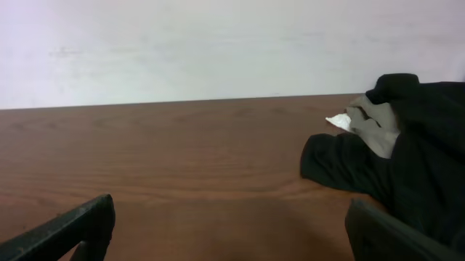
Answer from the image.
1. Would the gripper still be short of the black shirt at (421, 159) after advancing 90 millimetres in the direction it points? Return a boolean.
true
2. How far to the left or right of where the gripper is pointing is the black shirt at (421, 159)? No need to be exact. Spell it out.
right two hundred twenty-nine millimetres
